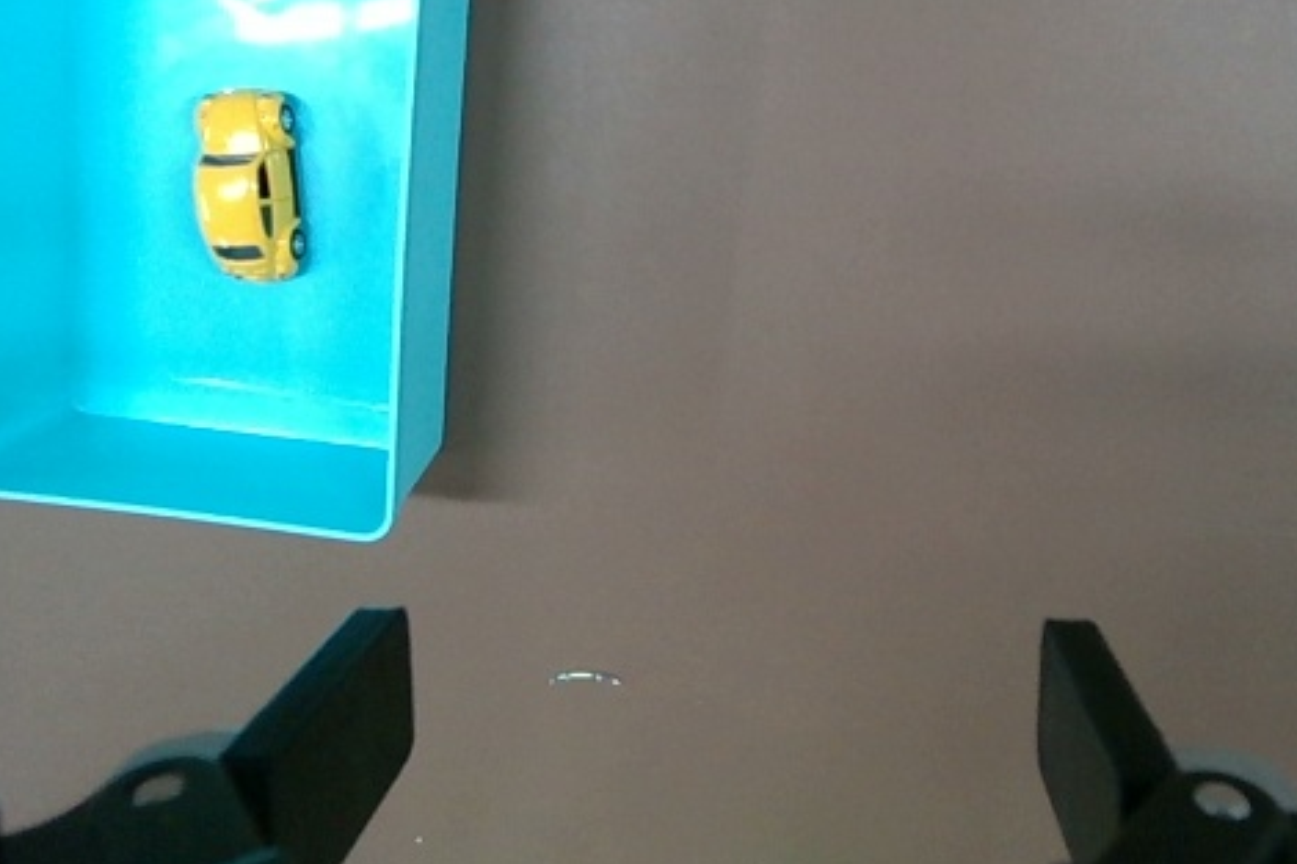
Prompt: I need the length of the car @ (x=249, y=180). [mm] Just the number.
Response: 103

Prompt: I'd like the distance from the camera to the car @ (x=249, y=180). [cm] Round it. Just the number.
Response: 57

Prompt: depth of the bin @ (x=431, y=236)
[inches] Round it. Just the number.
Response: 22

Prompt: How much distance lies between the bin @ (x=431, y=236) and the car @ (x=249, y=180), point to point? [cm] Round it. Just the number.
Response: 11

